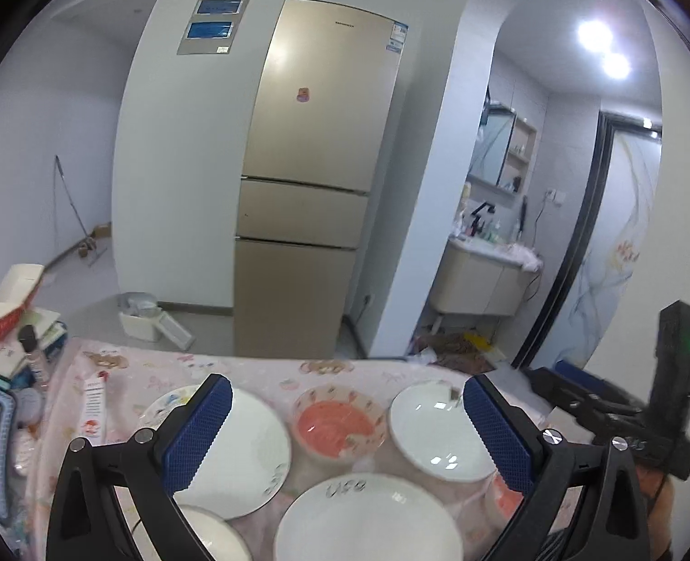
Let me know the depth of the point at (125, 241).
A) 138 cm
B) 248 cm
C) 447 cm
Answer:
A
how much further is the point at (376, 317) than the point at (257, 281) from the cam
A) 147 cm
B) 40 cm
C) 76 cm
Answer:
B
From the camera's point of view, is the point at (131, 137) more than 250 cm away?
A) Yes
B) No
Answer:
B
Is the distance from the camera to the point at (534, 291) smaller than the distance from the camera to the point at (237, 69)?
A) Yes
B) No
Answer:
B
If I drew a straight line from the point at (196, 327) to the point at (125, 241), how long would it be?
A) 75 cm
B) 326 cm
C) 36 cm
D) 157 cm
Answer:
A
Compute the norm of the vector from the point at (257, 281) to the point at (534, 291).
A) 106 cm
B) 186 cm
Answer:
B
